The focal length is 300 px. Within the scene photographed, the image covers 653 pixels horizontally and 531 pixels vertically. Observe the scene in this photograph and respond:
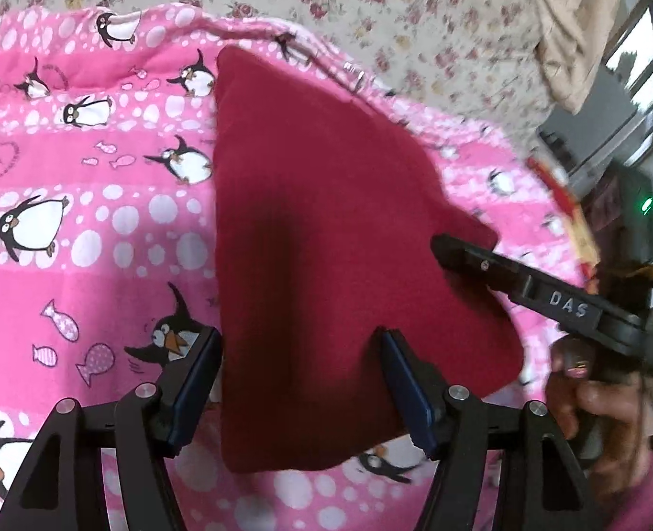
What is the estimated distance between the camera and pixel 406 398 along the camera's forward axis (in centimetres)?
8.6

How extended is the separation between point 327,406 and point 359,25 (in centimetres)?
41.8

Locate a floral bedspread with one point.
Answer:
(400, 12)

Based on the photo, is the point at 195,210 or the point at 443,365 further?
the point at 195,210

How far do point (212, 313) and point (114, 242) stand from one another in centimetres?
6.8

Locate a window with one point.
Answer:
(639,64)

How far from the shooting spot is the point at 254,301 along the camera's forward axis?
11.8cm

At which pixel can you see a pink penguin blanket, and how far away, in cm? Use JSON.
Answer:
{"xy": [64, 247], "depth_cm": 11.0}

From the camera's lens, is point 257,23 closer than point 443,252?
No

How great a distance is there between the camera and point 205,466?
0.318 feet

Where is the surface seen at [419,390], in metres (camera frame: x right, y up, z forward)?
(0.028, -0.037, 0.080)

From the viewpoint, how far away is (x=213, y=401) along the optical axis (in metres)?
0.115

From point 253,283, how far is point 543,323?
0.339 metres

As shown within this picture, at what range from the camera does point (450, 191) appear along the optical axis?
380 millimetres

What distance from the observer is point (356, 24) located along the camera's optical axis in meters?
0.290

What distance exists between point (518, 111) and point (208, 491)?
0.804 metres

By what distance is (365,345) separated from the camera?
11.7 cm

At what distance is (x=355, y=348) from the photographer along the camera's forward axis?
0.115 metres

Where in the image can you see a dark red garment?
(328, 247)

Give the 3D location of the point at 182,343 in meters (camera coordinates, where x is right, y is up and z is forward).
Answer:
(-0.066, -0.037, 0.122)

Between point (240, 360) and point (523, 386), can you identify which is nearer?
point (240, 360)
